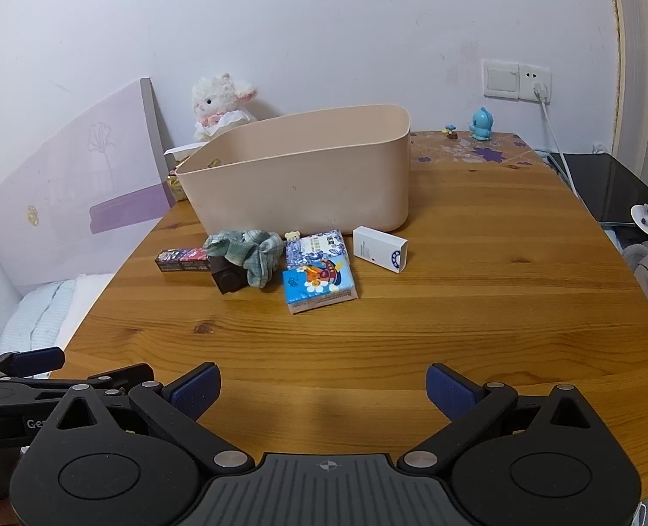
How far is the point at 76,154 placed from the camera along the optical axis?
733 millimetres

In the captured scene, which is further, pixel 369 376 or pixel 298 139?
pixel 298 139

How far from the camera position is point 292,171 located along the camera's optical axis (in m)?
0.33

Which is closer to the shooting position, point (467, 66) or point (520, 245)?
point (520, 245)

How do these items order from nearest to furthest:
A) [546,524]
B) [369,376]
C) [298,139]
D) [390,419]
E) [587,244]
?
[546,524] → [390,419] → [369,376] → [587,244] → [298,139]

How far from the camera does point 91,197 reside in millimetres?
798

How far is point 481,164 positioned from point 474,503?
56.2 centimetres

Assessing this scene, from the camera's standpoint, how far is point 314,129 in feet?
1.60

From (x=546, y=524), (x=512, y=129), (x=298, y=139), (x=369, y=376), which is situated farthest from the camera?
(x=512, y=129)

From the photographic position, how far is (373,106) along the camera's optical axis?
1.462ft

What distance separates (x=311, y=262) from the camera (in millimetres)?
333

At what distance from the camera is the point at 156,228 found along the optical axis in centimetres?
54.7

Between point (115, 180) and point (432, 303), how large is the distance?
884mm

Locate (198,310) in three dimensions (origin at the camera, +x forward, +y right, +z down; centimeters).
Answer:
(34.0, -14.1, 5.1)

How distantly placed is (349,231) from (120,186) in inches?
29.20

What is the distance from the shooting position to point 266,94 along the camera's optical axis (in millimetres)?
672

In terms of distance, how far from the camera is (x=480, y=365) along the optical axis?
22.2 cm

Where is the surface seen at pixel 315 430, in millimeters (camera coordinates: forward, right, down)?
(210, -6, 121)

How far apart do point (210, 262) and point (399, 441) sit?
27.5cm

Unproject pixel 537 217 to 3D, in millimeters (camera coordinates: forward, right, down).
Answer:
(355, 281, -66)

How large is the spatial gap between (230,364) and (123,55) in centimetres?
86.5

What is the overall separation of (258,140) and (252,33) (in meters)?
0.32

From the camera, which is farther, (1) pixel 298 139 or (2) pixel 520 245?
(1) pixel 298 139
